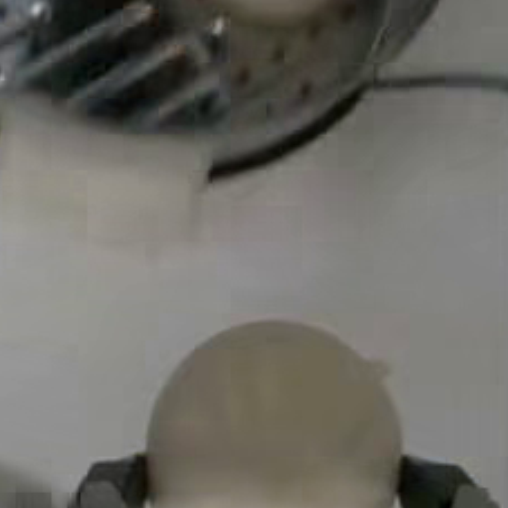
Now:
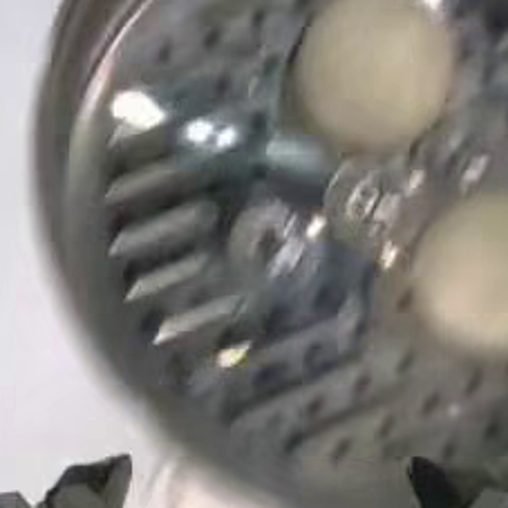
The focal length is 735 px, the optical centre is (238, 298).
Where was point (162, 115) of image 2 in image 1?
out of view
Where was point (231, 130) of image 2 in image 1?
out of view
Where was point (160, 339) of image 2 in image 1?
out of view
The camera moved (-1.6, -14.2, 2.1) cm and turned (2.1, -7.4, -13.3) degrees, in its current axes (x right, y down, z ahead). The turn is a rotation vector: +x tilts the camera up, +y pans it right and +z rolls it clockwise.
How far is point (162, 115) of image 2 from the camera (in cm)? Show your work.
In image 1: out of view, so can't triangulate
Depth ~ 35.2 cm
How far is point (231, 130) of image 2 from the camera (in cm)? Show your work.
In image 1: out of view, so can't triangulate
Depth ~ 35.5 cm
